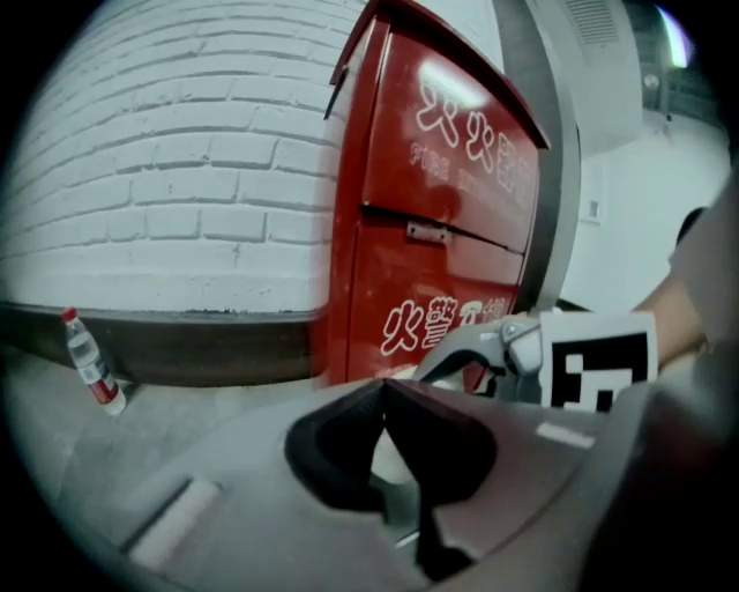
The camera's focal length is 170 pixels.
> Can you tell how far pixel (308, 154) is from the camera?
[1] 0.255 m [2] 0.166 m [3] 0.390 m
[1] 0.255 m
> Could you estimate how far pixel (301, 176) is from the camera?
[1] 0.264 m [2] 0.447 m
[1] 0.264 m
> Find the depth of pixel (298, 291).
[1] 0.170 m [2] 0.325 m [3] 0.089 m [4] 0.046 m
[2] 0.325 m
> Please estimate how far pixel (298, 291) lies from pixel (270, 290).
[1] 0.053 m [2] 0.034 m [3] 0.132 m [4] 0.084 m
[1] 0.053 m
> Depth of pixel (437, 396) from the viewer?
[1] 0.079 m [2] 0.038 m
[1] 0.079 m
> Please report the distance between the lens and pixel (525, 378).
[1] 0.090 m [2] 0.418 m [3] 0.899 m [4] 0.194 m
[1] 0.090 m
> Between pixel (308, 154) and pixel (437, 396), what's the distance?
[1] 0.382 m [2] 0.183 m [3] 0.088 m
[1] 0.382 m
